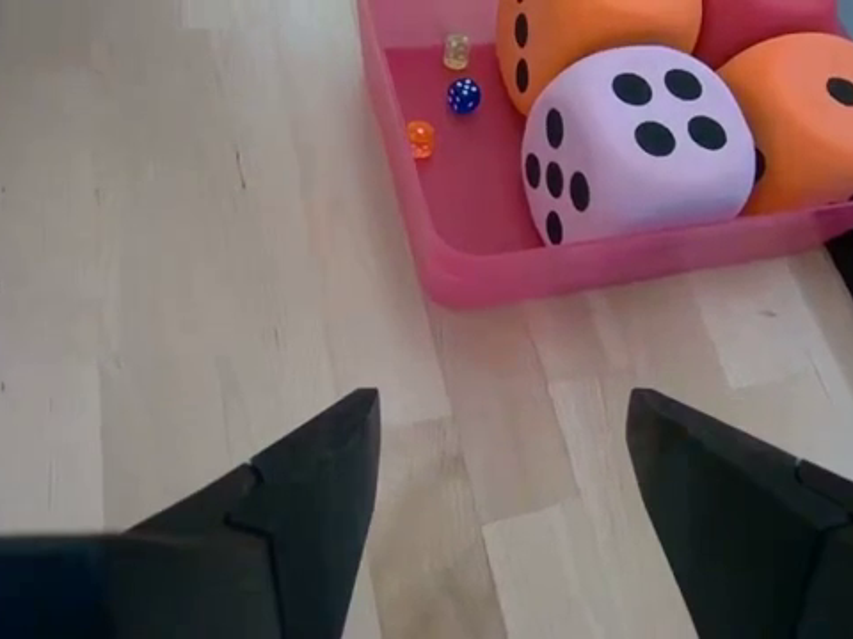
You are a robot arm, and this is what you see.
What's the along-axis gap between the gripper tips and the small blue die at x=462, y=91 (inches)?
Close to 9.6 inches.

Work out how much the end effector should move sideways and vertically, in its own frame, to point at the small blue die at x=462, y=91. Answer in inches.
Move the gripper 0.3 inches left and 2.4 inches up.

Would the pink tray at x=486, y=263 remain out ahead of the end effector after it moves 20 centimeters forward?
No.

